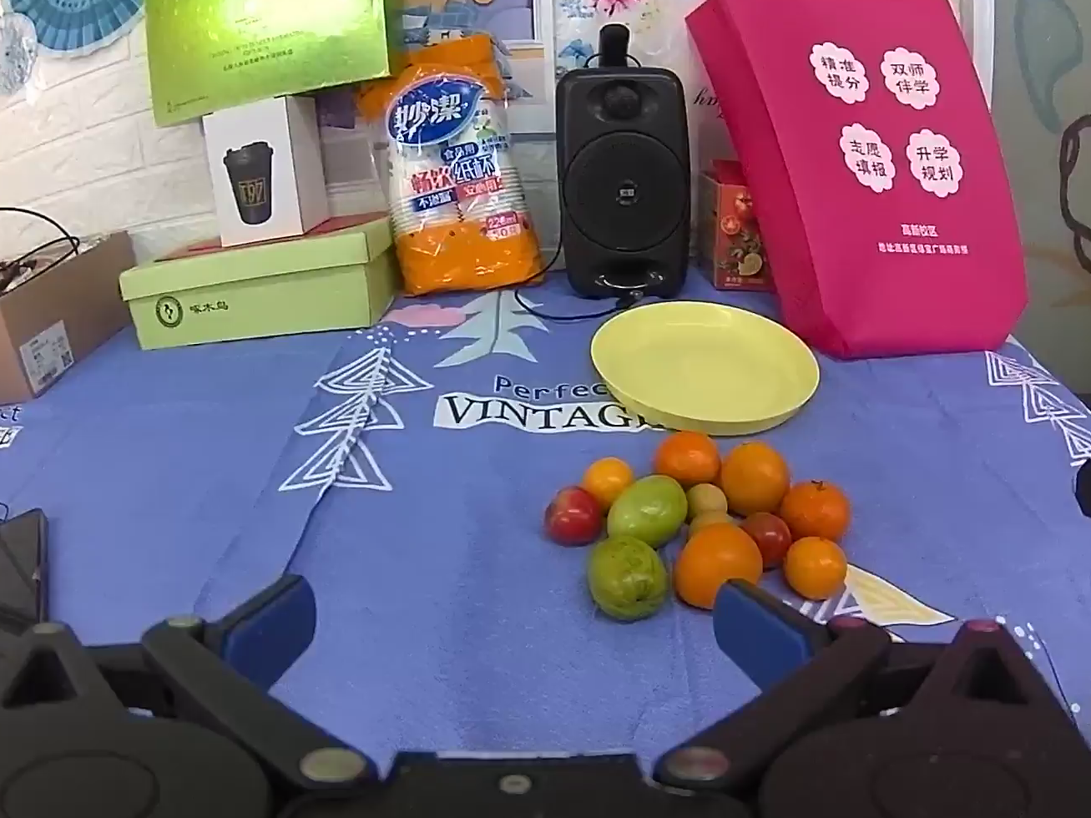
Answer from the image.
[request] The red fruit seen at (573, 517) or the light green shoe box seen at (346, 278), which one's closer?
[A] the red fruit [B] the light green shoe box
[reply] [A]
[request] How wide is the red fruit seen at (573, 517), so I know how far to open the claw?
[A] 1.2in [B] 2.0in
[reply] [A]
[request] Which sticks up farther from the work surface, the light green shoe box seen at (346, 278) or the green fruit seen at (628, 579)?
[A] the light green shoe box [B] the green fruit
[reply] [A]
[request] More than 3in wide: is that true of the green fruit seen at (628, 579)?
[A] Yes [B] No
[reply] [B]
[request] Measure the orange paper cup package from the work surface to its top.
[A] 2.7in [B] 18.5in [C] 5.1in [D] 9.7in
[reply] [D]
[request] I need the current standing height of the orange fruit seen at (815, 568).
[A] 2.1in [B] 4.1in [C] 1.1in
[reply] [C]
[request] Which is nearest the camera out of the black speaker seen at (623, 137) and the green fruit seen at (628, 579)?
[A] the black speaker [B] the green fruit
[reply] [B]
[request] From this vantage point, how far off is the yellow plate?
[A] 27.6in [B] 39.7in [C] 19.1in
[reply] [C]
